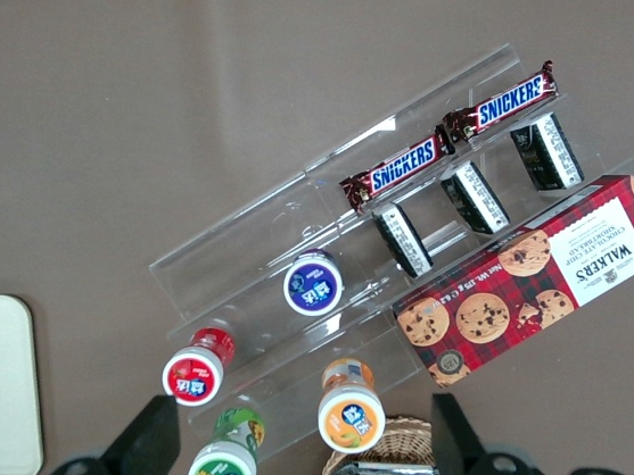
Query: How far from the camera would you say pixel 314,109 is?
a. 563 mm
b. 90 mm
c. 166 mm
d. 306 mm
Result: a
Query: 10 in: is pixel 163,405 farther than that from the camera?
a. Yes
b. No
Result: b
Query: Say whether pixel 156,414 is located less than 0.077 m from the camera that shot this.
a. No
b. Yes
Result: a
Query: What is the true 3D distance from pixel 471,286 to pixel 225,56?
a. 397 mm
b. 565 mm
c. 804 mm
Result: a
